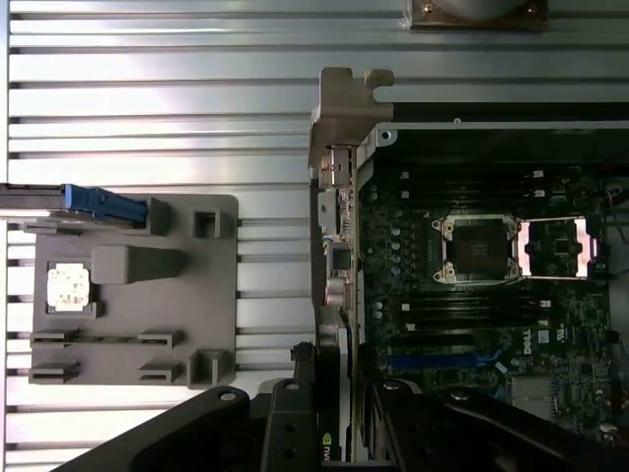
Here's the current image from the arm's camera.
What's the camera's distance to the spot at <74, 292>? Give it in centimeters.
The spot at <74, 292> sits about 40.3 cm away.
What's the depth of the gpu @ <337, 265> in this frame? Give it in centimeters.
Around 15.8 cm.
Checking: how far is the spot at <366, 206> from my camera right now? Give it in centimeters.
I'd say 41.3 cm.
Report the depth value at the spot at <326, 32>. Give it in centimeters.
That's 44.0 cm.
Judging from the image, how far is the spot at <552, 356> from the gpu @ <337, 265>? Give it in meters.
roughly 0.372 m
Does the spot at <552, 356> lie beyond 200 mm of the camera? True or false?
True
